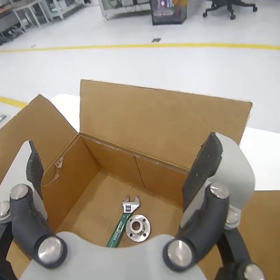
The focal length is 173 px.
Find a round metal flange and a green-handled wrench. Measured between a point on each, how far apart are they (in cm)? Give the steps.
Round metal flange: pixel (139, 225), depth ≈ 38.3 cm
Green-handled wrench: pixel (121, 224), depth ≈ 39.1 cm
Gap across the image ≈ 4.1 cm
Depth gap = 39.1 − 38.3 = 0.8 cm
Total distance = √(gap across the image² + depth gap²) = √(4.1² + 0.8²) = 4.2 cm
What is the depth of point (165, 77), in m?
1.70
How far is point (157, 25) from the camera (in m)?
2.50
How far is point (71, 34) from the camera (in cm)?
316.9
